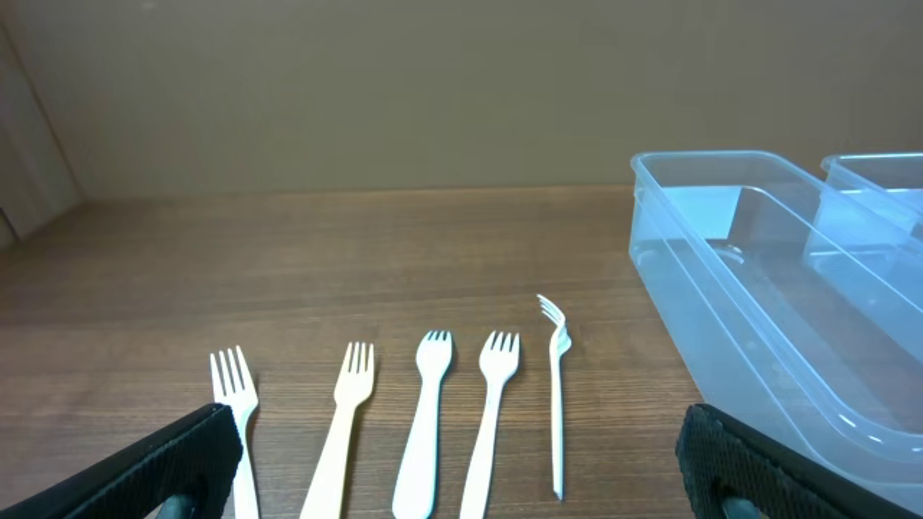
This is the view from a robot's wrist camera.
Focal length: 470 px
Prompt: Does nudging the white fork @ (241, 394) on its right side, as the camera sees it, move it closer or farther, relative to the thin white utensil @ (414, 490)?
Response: farther

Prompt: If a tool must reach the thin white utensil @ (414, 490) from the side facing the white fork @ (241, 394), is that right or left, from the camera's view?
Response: left

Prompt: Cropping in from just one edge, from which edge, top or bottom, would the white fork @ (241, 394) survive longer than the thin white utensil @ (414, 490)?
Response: bottom

